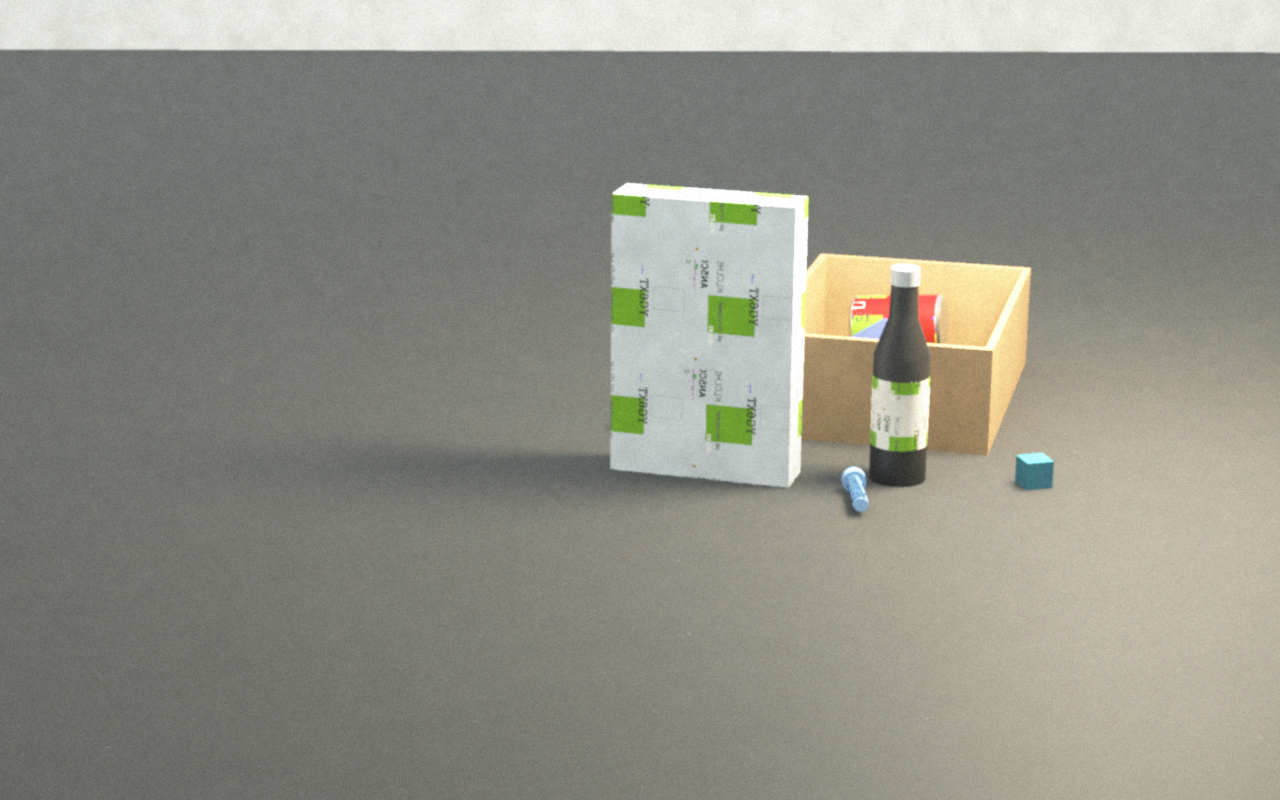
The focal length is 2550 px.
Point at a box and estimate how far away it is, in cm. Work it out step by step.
Position in the image: (707, 333)
Edges: (702, 478), (710, 190)
Span in the image = √((710 - 702)² + (478 - 190)²) = 288 px
Real span ≈ 30.9 cm
Depth = focal length · real span / span in the image = 2550 · 30.9 / 288 = 273.6 cm
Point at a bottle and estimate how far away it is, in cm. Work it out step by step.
Position in the image: (900, 388)
Edges: (896, 486), (905, 264)
Span in the image = √((905 - 896)² + (486 - 264)²) = 222 px
Real span ≈ 23.7 cm
Depth = focal length · real span / span in the image = 2550 · 23.7 / 222 = 272.2 cm
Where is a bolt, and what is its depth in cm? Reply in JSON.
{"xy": [855, 487], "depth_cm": 262.4}
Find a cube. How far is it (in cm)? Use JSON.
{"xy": [1034, 471], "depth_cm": 267.6}
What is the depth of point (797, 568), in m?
2.454
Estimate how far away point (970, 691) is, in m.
2.175
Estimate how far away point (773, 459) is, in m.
2.676
